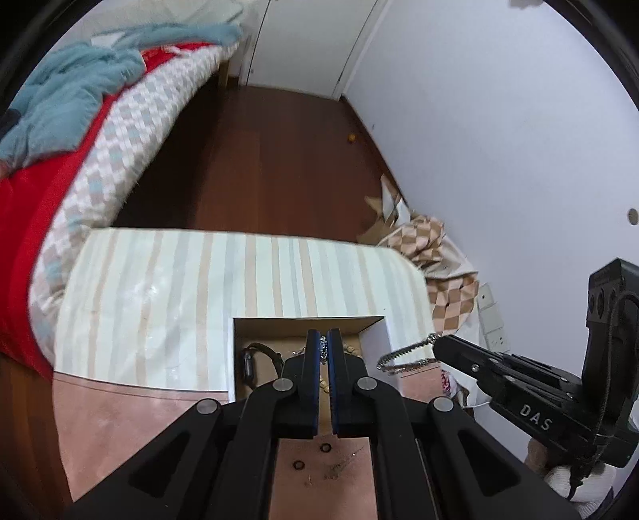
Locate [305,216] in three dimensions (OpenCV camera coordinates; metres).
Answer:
(-0.067, -0.236, 1.026)

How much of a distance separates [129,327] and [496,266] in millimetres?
994

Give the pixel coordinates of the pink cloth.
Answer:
[120,421]

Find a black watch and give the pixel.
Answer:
[256,361]

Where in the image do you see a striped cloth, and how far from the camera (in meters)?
(200,288), 0.293 meters

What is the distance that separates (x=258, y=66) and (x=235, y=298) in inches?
84.05

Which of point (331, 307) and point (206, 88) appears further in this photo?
point (206, 88)

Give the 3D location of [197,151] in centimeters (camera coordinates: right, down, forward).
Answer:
(-62.3, -60.3, 101.6)

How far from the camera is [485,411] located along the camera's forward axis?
0.670 metres

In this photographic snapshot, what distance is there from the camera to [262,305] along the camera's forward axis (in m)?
0.313

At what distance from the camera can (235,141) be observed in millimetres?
1140

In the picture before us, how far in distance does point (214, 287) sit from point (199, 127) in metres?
1.317

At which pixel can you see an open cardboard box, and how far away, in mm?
(373, 334), 299 mm

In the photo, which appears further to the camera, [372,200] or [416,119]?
[416,119]

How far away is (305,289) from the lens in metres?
0.345

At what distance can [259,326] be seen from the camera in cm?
25.0

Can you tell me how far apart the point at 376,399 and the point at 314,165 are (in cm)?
131.0

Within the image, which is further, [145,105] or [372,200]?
[372,200]

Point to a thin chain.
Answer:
(344, 463)

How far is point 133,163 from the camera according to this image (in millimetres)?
364

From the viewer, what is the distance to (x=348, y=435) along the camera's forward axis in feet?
0.217

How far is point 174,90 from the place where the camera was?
1.694ft
